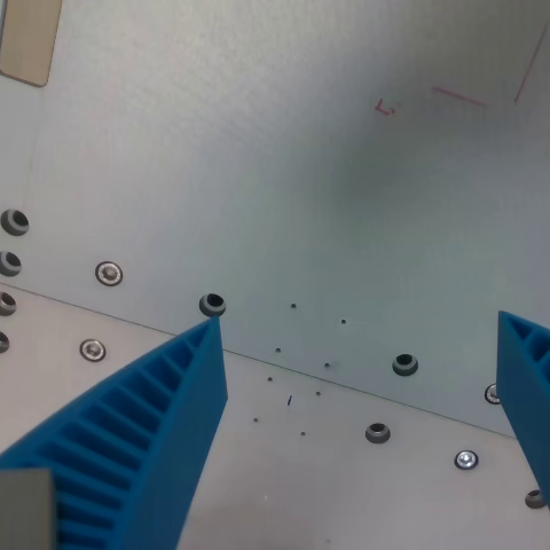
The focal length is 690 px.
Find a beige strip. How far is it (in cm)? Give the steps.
Position in the image: (29, 39)
Opposite edges: (0, 37), (54, 44)
Span in the image = √((54 - 0)² + (44 - 37)²) = 54 px
Real span ≈ 3.1 cm
Distance from the camera = focal length × real span / span in the image = 690 × 3.1 / 54 = 39.6 cm
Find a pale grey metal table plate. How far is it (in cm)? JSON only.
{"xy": [327, 171], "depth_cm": 43.3}
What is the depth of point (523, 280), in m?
0.462
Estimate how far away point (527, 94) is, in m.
0.415
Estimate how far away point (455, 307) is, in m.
0.470
